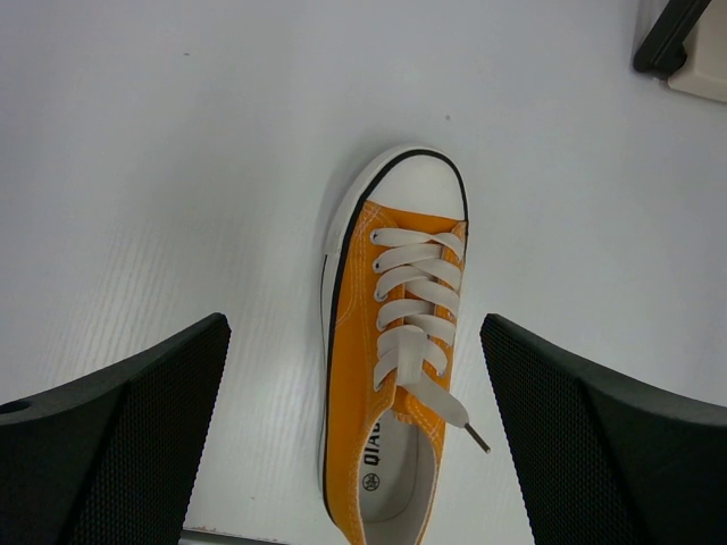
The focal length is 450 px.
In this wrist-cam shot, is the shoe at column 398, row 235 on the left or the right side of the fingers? Going by the photo, right.
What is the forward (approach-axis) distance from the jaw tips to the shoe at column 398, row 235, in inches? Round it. It's 4 in.
